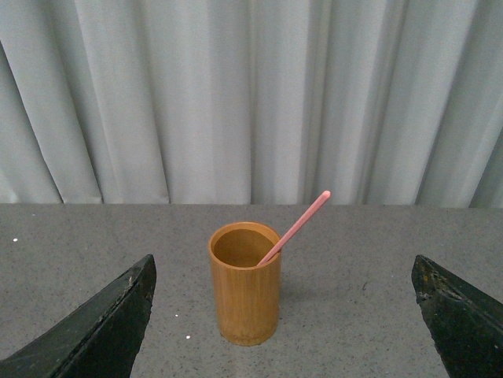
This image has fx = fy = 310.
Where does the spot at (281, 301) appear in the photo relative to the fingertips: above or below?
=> below
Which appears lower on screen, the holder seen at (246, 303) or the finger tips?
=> the holder seen at (246, 303)
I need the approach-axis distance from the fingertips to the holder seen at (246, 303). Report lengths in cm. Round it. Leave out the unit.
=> 16
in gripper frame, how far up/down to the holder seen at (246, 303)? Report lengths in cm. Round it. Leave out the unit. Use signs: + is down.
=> +20
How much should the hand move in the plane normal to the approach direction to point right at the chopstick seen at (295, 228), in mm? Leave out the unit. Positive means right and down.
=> [+34, +112]
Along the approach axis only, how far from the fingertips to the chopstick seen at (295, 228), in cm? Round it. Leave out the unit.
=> 17
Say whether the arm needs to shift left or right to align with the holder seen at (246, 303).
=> left
